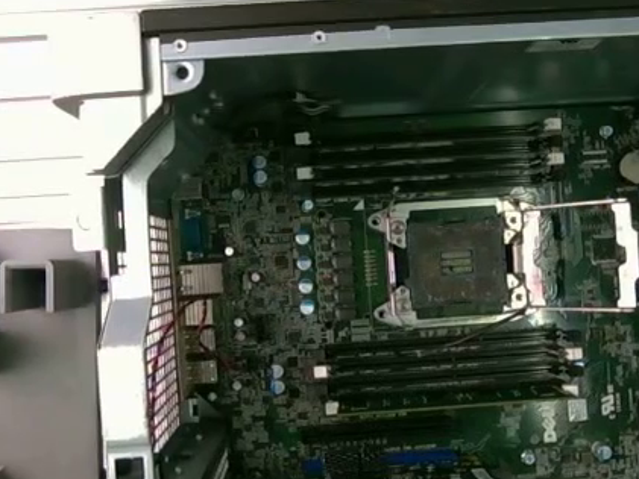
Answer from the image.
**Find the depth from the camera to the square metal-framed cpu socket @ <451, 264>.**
36.2 cm

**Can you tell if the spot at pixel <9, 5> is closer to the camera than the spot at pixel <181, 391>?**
No

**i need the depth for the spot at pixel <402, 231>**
35.9 cm

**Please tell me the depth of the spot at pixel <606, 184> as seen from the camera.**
36.8 cm

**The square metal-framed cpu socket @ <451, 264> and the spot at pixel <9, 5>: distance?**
32.4 cm

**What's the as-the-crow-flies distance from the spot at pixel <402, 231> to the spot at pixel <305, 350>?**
9.2 cm

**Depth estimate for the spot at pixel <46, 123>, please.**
38.1 cm

